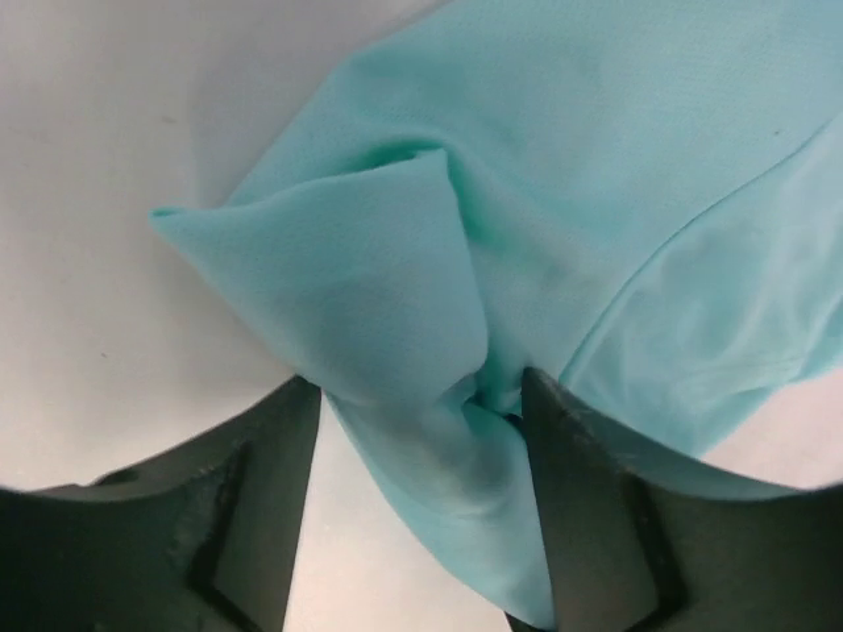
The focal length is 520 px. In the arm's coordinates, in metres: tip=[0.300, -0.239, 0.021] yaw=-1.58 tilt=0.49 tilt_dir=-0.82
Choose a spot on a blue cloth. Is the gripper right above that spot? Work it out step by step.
Blue cloth: pixel (586, 191)
Spot straight below the gripper: (419, 381)
Error right in the image ≈ 0.052 m
Error up in the image ≈ 0.048 m
Image right, in the arm's axes = (cos(yaw), sin(yaw)) = (cos(-1.58), sin(-1.58)) = (-0.009, -1.000)
Image up, in the arm's axes = (-sin(yaw), cos(yaw)) = (1.000, -0.009)
Move = error right * image right + error up * image up = 0.052 * (-0.009, -1.000) + 0.048 * (1.000, -0.009) = (0.048, -0.052) m
Target = tip + move = (0.300, -0.239) + (0.048, -0.052) = (0.348, -0.291) m
Distance to move = sqrt(0.048^2 + (-0.052)^2) = 0.071 m
Lined up (within 0.02 m)? 0.071 >= 0.02, so no
